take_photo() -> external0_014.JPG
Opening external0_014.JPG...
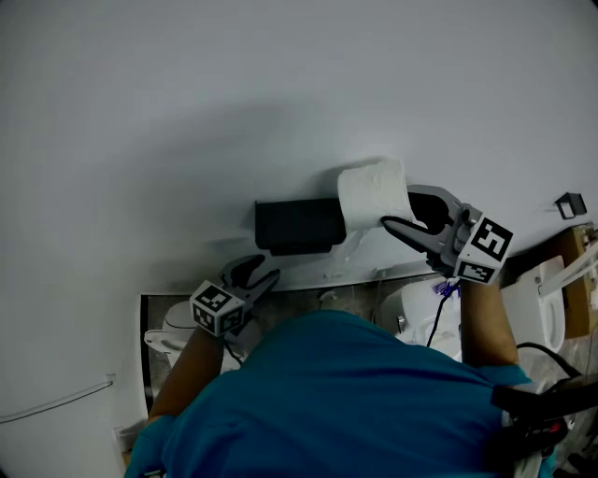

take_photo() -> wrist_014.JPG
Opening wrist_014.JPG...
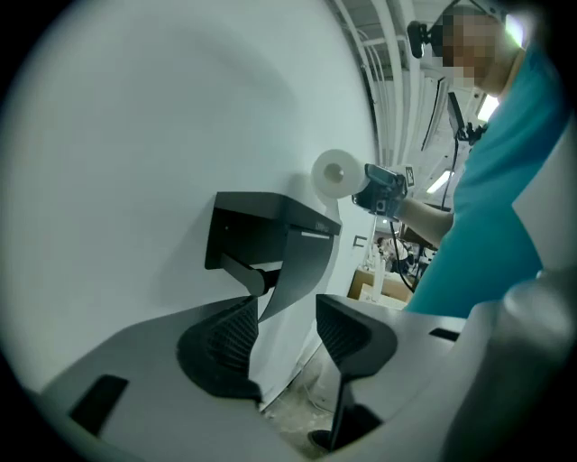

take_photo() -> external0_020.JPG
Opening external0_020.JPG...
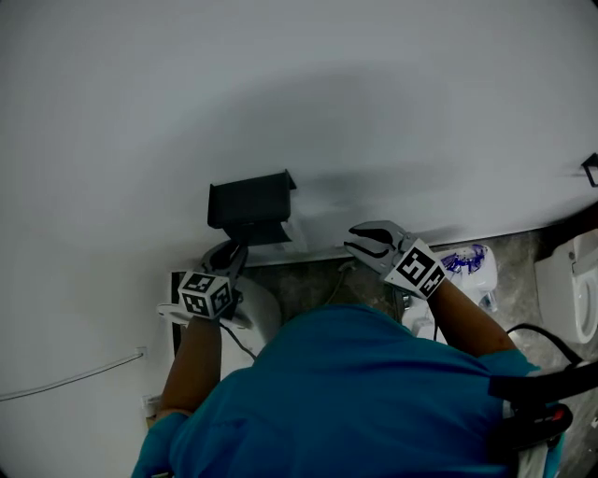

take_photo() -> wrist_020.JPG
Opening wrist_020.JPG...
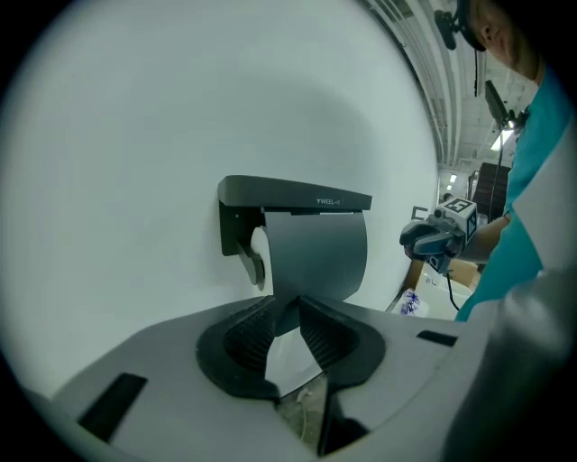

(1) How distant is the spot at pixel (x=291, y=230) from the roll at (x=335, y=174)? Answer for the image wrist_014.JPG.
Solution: 19.2 centimeters
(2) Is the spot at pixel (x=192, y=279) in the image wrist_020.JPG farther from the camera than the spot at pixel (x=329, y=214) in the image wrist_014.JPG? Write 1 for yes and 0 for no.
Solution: 0
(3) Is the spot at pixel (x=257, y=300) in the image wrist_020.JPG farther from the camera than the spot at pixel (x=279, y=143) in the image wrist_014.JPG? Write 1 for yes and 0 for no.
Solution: 0
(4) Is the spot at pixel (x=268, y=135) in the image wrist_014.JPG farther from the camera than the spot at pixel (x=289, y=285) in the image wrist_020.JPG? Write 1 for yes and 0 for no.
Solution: 1
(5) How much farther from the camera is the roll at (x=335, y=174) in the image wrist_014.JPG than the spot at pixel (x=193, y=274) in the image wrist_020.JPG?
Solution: 8.7 centimeters
